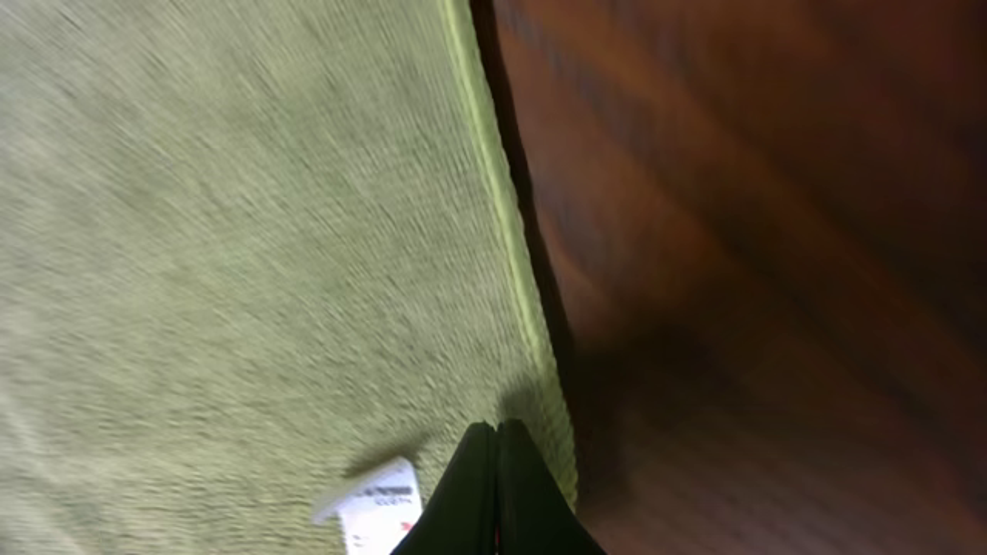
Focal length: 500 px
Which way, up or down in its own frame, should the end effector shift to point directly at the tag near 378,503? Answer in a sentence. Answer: Move the gripper down.
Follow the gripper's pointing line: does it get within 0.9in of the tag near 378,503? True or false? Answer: false
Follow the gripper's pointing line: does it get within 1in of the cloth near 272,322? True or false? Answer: false
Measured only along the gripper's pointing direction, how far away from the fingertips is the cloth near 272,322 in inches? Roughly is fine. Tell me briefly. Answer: 1in more.
